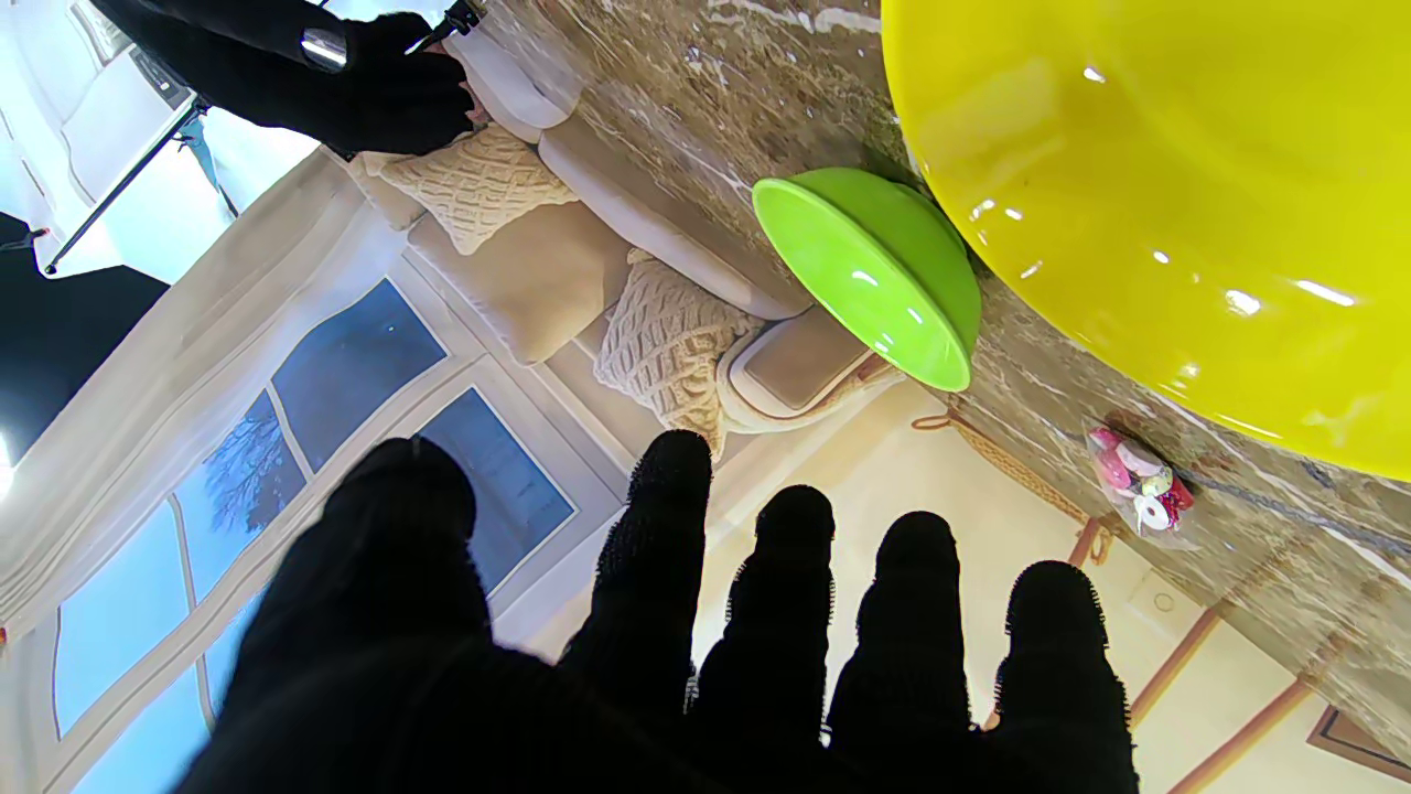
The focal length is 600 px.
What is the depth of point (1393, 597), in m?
0.245
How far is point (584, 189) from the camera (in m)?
0.764
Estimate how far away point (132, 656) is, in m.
0.678
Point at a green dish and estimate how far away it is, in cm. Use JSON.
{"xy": [869, 246], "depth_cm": 24.3}
